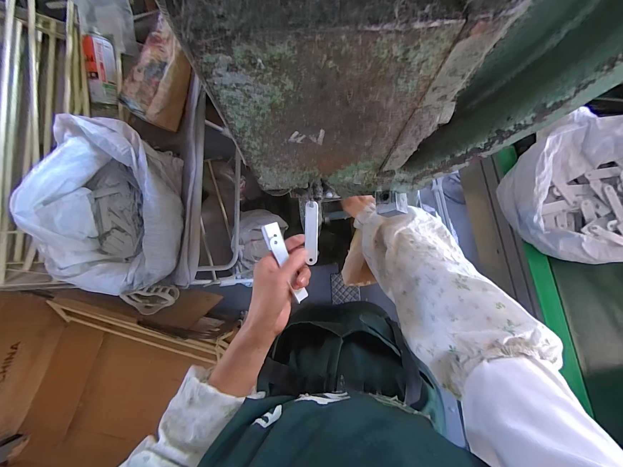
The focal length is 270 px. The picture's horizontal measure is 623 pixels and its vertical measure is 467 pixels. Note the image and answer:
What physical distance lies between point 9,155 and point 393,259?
36.88 inches

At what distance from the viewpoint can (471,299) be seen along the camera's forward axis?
11.43 inches

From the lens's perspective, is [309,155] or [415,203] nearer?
[309,155]

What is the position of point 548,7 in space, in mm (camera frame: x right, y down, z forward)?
(96, -92, 107)

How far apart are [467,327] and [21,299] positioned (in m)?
1.422

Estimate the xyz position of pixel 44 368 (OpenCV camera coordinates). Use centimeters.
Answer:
(-114.2, 57.9, 113.6)

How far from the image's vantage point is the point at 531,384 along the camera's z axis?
21.5 cm

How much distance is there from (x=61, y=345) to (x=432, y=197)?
1.848 meters

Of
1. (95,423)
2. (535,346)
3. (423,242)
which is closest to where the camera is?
(535,346)

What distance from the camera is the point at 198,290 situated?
3.559 ft

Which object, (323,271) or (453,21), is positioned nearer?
(453,21)

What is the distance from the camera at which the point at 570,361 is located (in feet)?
1.714

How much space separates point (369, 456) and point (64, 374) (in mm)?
1598

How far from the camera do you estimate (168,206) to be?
0.577 meters

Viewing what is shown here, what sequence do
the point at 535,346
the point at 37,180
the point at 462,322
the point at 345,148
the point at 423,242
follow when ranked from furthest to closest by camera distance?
1. the point at 37,180
2. the point at 423,242
3. the point at 462,322
4. the point at 535,346
5. the point at 345,148

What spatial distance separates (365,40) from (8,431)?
176.6 centimetres

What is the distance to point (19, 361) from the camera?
1.041 m

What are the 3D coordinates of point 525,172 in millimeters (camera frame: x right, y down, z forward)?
(426, -121, 526)

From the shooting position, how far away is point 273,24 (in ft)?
0.241

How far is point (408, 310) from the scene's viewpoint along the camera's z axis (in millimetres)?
374

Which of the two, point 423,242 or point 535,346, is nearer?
point 535,346

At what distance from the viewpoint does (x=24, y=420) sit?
109.5cm

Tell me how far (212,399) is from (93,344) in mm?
1327
